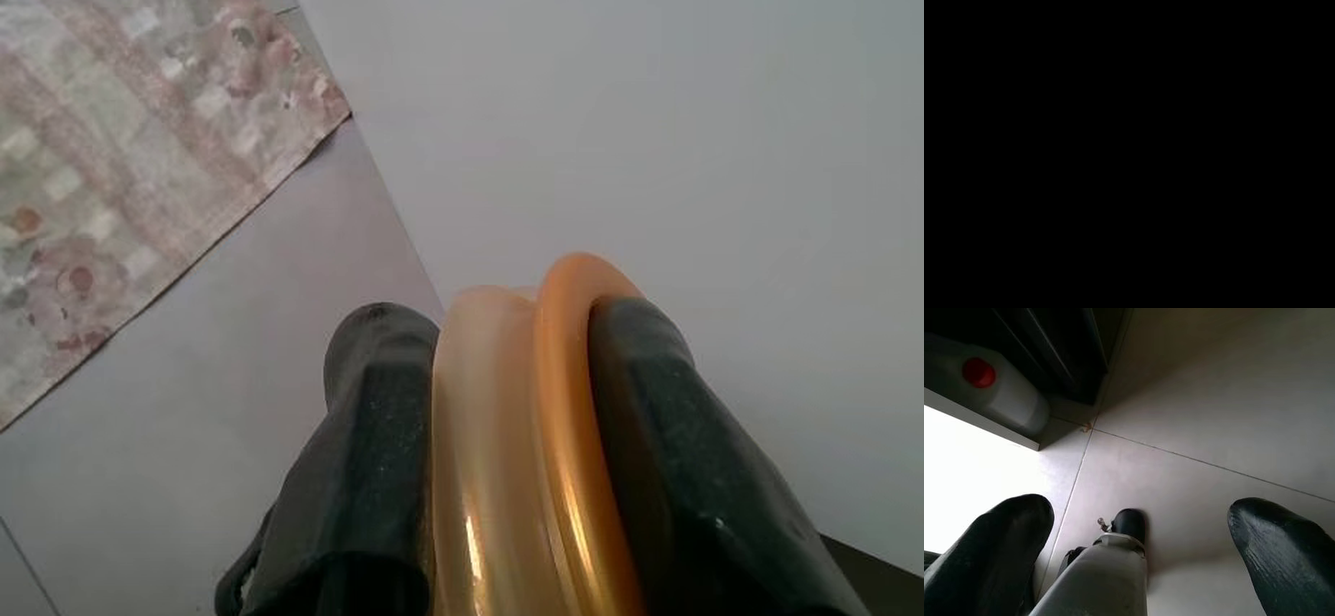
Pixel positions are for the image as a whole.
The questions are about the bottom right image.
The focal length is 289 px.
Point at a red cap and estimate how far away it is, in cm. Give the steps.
Location: (974, 379)
Edges: (970, 384), (987, 362)
Span in pixels = √((987 - 970)² + (384 - 362)²) = 28 px
True span ≈ 4.2 cm
Depth = focal length · true span / span in pixels = 289 · 4.2 / 28 = 43.4 cm
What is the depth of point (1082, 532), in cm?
63.9
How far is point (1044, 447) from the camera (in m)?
0.66
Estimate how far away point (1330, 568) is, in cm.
6.0
